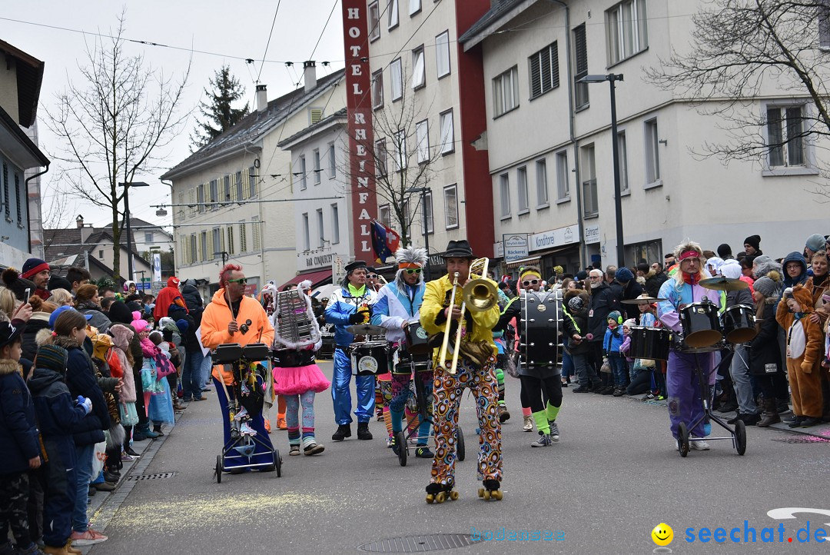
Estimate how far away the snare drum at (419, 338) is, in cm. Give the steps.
Edge pixels: (415, 322), (421, 354)
Actual size ≈ 29.1 cm
Apparent size = √((421 − 415)² + (354 − 322)²) = 33 px
Focal length ≈ 1150 px
Depth = focal length × actual size / apparent size = 1150 × 29.1 / 33 = 1014.1 cm
